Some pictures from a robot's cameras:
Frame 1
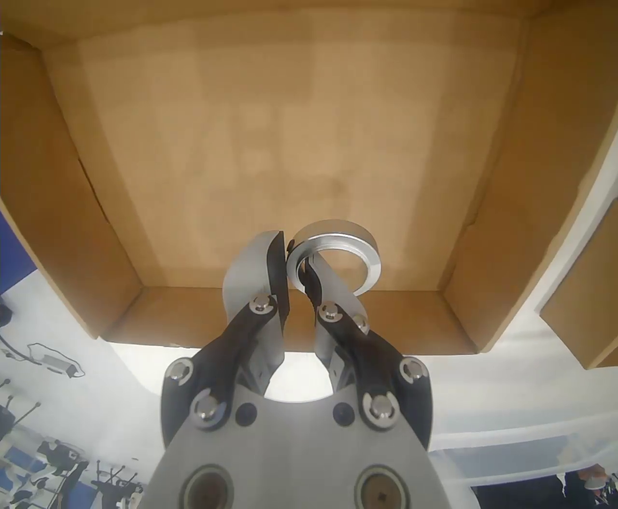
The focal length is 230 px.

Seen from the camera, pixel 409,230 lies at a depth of 19 centimetres.
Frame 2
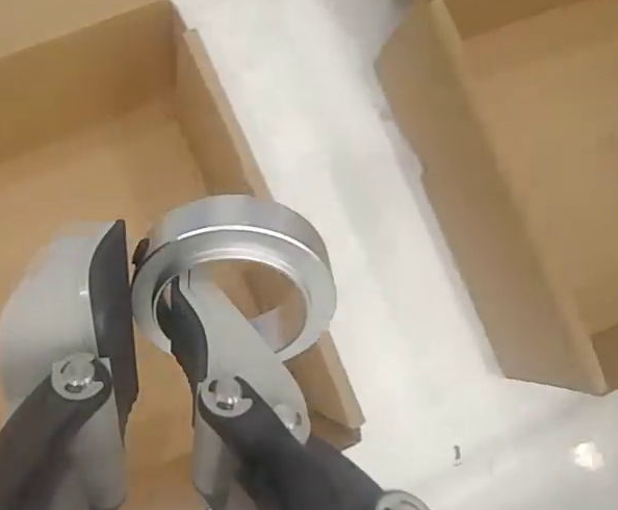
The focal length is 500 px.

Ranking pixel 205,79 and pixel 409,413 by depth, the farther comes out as pixel 409,413.
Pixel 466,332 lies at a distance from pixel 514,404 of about 5 centimetres.
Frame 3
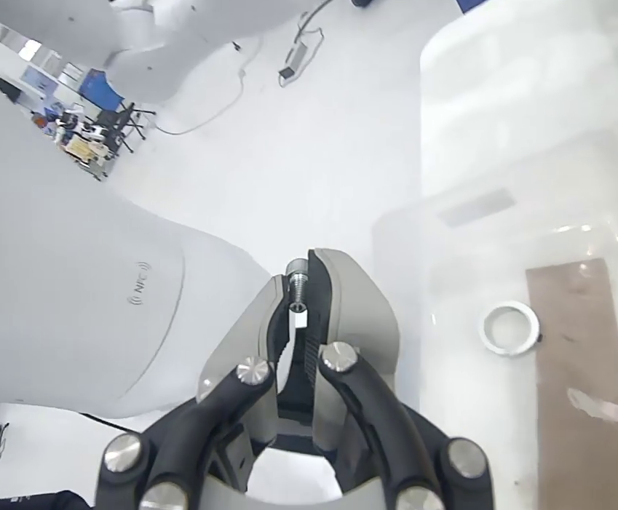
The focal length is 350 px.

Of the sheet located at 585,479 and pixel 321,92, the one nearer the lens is the sheet located at 585,479.
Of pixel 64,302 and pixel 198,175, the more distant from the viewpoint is pixel 198,175.
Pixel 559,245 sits 32 centimetres from the camera.
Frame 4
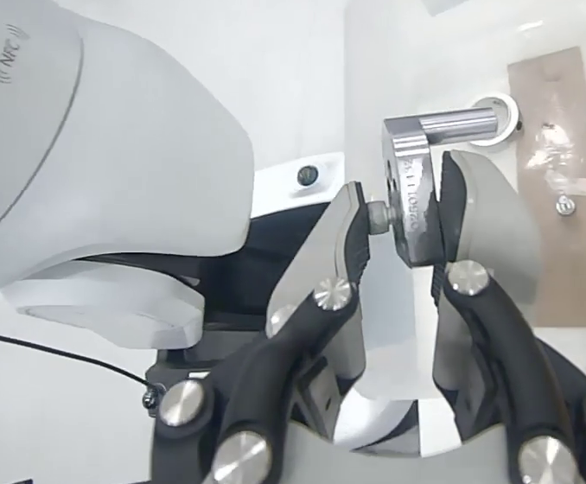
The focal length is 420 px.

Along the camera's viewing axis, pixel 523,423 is 6 centimetres out.
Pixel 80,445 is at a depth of 164 centimetres.
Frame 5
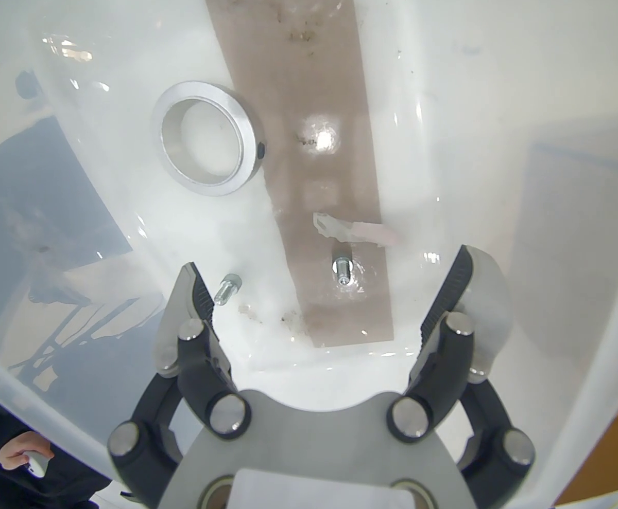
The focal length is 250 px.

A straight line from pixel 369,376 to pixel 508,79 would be 22 centimetres long.
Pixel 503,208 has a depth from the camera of 13 centimetres.
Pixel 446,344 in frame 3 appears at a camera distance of 34 centimetres.
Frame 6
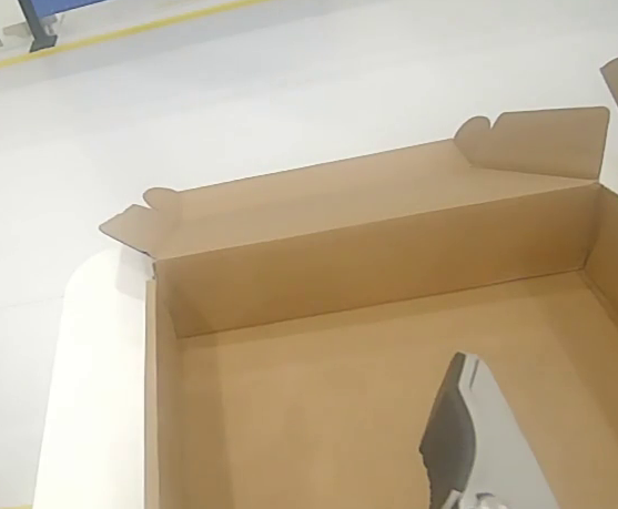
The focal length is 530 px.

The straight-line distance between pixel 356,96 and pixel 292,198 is 164 centimetres.
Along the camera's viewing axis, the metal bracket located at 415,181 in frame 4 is 12 centimetres out.
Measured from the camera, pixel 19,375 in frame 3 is 24 centimetres away.
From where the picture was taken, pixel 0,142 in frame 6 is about 223 centimetres away.
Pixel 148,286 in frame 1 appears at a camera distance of 24 centimetres.
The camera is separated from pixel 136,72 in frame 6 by 253 centimetres.
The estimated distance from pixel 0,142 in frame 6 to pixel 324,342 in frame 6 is 236 centimetres.
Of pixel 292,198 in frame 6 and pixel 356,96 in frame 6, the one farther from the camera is pixel 356,96 in frame 6.
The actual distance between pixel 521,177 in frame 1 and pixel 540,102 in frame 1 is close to 4 centimetres.
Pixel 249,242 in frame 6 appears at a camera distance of 38 centimetres.
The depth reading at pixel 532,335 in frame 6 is 39 centimetres.
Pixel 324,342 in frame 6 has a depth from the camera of 40 centimetres.
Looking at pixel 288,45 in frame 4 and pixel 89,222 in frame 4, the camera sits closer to pixel 89,222 in frame 4.
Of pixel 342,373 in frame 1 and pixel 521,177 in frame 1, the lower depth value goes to pixel 342,373 in frame 1.
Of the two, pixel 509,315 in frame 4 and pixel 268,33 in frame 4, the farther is pixel 268,33 in frame 4.
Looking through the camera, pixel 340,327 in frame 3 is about 10 centimetres away.
